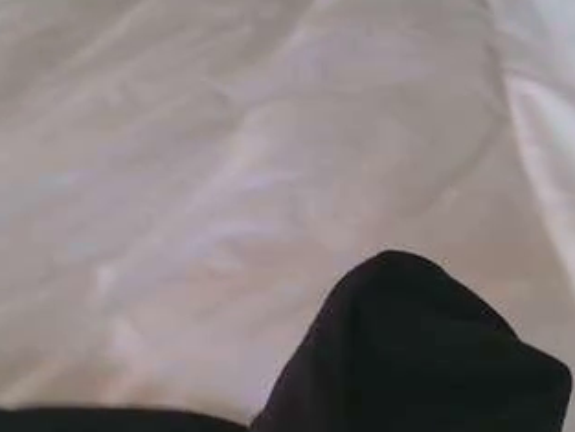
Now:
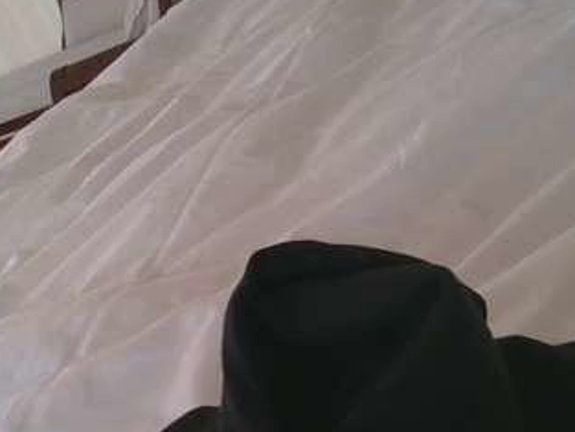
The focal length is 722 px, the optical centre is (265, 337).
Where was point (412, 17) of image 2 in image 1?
[50, 84]
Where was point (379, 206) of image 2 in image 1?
out of view
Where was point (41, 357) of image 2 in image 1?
out of view
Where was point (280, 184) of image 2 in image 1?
out of view
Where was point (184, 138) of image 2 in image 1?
out of view
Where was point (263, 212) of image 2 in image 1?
out of view
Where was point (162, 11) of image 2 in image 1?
out of view
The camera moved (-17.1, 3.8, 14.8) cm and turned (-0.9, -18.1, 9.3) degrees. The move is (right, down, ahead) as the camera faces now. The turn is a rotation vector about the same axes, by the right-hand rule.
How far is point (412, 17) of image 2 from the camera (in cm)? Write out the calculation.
Same point in image 1: (50, 84)
Lens distortion: small
Corrected for the turn = (50, 84) rotated by (0.9, 18.1, -9.3) degrees = (246, 102)
Disparity in x = 246 - 412 = -166 px
Pixels from centre = 246 - 265 = -19 px
Depth = (focal length · move right - pixels from centre · move ahead) / disparity = (722 · (-17.1) - (-19) · 14.8) / (-166) = (-12346.2 - (-281.2)) / (-166) = -12065 / (-166) = 72.7 cm
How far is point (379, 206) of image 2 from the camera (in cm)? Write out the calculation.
Same point in image 1: out of view, so can't triangulate
Estimated depth ≈ 43.9 cm
